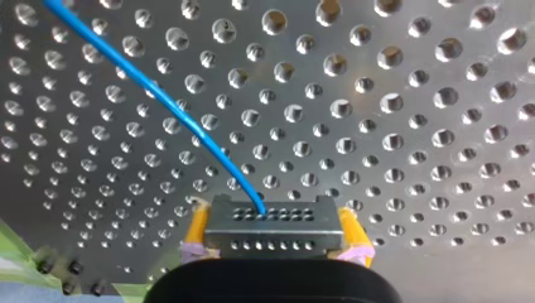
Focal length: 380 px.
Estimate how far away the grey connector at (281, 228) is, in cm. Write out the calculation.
Real size: about 4.3 cm
Endpoints: (206, 228), (342, 228)
Size in the image = 342 - 206 = 136 px
Depth = focal length * real size / size in the image = 380 * 4.3 / 136 = 12.0 cm
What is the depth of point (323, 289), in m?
0.08
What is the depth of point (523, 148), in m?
0.16
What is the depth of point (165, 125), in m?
0.18
